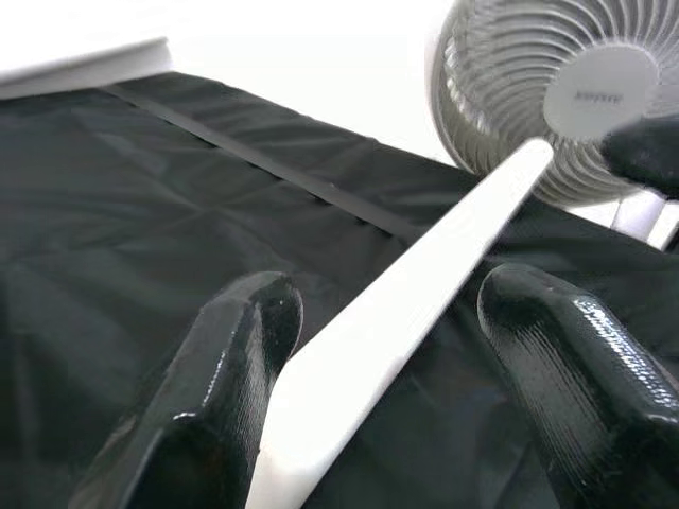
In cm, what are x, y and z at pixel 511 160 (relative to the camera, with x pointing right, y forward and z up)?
(12.7, 32.4, 7.0)

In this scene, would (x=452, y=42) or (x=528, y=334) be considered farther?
(x=452, y=42)

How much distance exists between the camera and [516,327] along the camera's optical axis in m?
0.084

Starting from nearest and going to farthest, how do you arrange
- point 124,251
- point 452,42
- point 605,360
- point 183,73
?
point 605,360 < point 124,251 < point 452,42 < point 183,73

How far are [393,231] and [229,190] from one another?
0.125 m

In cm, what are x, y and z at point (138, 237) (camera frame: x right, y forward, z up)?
(-12.5, 26.2, 1.0)

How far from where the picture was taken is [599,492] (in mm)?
62

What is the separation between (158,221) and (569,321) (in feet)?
0.860

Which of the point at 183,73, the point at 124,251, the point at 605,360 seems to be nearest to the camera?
the point at 605,360

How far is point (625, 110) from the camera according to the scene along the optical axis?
1.091 ft

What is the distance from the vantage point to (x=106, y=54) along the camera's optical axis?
44.7cm

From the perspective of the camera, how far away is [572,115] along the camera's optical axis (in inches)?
13.45

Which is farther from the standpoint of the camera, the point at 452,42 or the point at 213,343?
the point at 452,42

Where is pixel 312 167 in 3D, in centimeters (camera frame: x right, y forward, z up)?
(-2.6, 36.1, 7.2)

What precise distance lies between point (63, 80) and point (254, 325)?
480 mm

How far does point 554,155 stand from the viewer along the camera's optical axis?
0.369 meters

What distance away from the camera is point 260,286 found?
82 mm

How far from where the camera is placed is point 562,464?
6.9cm

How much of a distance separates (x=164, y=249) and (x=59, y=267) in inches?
2.11

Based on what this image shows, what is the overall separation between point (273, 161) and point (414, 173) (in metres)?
0.122

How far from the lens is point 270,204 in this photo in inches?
12.18

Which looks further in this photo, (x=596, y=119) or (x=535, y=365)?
(x=596, y=119)

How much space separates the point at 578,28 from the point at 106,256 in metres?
0.352
